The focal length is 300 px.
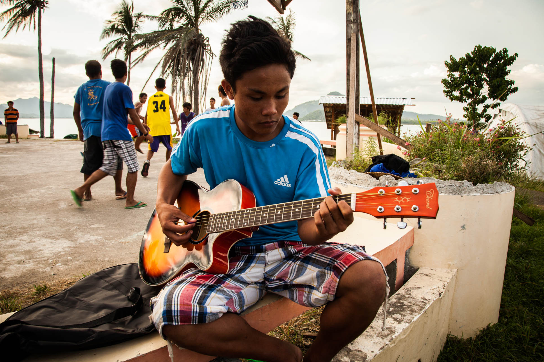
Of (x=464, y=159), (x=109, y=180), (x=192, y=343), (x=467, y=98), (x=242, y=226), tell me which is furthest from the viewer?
(x=467, y=98)

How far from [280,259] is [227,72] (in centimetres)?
102

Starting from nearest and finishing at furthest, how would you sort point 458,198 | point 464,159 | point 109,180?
point 458,198 < point 464,159 < point 109,180

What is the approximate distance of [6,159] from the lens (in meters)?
7.48

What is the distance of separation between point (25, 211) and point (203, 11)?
600 inches

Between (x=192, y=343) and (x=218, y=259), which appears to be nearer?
(x=192, y=343)

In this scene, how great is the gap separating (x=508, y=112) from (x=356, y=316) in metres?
12.1

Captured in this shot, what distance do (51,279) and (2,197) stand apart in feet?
9.61

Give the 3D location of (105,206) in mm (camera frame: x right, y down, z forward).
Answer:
(-2294, 348, 4113)

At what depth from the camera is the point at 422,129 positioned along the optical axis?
14.2ft

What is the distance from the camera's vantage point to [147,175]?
612 centimetres

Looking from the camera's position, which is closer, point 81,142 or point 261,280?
point 261,280

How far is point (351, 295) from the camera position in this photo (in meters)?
1.27

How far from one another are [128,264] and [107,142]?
2.76 metres

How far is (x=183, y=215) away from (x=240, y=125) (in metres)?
0.59

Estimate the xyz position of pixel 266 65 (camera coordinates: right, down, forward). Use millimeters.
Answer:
(-29, -569, 1479)

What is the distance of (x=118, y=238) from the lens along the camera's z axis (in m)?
3.08

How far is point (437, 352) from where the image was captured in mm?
2305

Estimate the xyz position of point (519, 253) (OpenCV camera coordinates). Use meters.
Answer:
(2.84, 0.83, 3.47)

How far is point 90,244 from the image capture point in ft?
9.58

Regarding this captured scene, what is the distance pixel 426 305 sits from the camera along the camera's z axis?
2.00 metres

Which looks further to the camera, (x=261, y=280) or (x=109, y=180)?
(x=109, y=180)

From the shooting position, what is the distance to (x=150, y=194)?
4.77m
